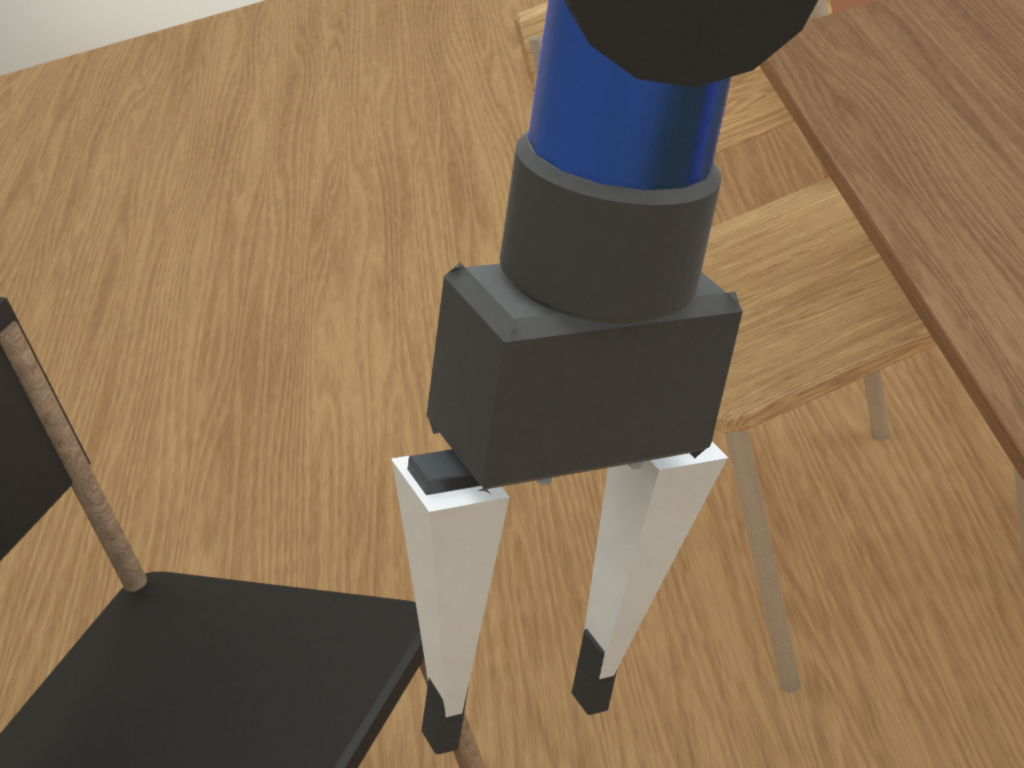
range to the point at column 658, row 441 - 0.491 m
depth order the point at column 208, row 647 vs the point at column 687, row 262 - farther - the point at column 208, row 647
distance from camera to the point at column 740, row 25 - 0.394 m
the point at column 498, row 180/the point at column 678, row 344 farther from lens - the point at column 498, row 180
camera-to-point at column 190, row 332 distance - 3.271 m
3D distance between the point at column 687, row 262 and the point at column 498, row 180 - 3.089 m
